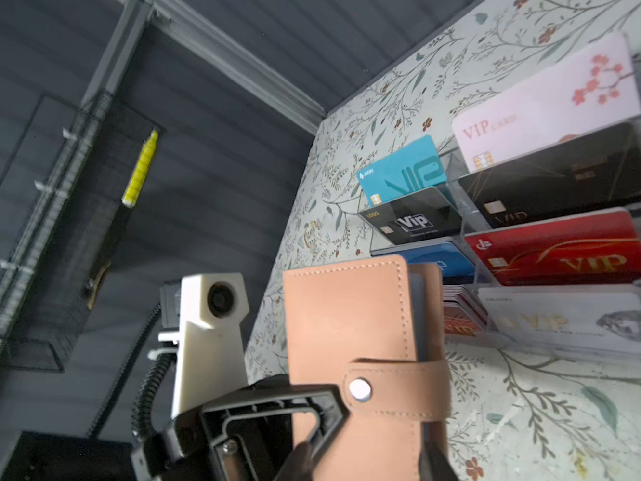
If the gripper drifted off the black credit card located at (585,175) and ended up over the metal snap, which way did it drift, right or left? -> left
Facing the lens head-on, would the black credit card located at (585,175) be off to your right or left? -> left
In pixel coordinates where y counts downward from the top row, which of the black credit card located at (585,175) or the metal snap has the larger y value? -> the metal snap
